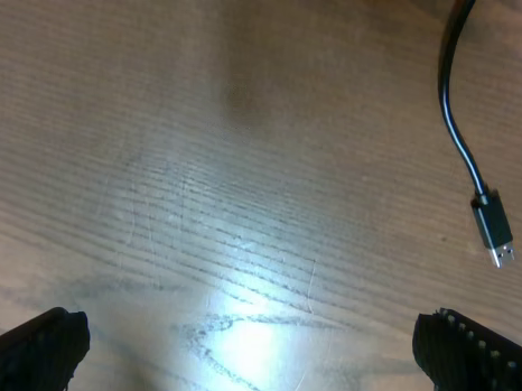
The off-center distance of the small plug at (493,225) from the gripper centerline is 14.2 cm right.
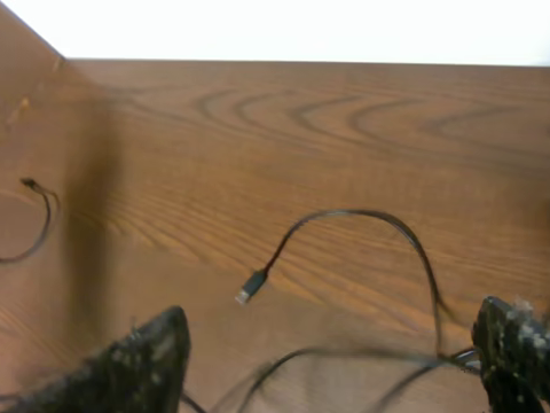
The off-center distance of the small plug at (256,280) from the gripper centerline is 8.3 cm left.
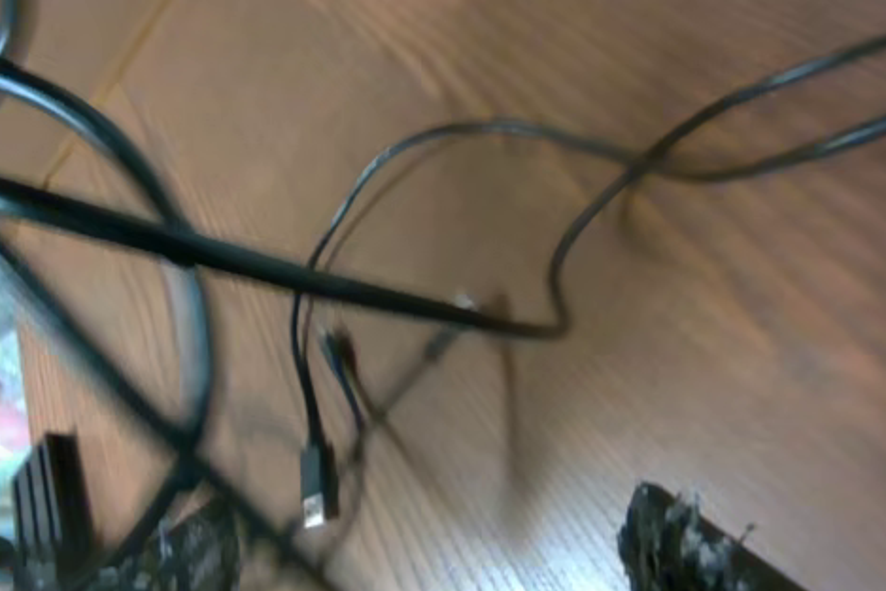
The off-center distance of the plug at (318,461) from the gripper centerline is 5.2 cm left.
